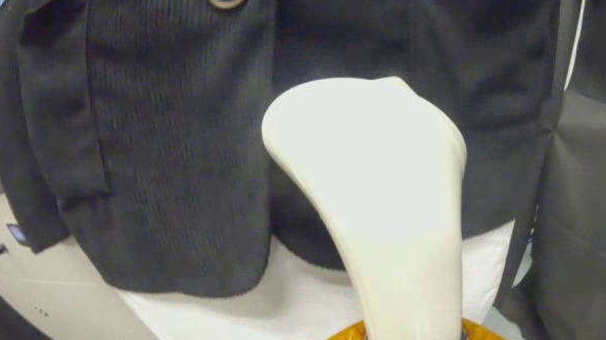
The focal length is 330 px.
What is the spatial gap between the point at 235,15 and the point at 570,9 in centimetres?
75.9

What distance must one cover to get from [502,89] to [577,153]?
0.667 m

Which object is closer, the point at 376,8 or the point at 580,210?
the point at 376,8

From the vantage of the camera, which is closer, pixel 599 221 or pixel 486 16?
pixel 486 16

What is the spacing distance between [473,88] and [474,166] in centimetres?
5.2

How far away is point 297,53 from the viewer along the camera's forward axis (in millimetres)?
151

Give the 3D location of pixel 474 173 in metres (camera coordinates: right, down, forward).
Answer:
(0.095, 0.001, 0.166)

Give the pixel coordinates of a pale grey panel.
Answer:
[64,299]

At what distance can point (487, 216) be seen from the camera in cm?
17.4

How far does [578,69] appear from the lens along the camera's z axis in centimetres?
52.5

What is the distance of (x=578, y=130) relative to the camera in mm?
550

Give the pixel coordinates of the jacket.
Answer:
(167,126)

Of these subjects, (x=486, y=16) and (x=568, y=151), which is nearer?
(x=486, y=16)

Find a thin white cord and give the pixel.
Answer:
(575,40)

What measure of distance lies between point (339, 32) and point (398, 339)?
153mm

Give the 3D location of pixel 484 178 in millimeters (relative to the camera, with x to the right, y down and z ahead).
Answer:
(103, 5, 167)

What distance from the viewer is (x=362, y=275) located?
0.374ft

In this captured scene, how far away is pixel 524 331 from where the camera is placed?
780 mm

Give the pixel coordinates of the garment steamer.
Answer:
(381,228)

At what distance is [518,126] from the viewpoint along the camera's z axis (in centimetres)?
15.8

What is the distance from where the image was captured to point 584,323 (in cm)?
57.0
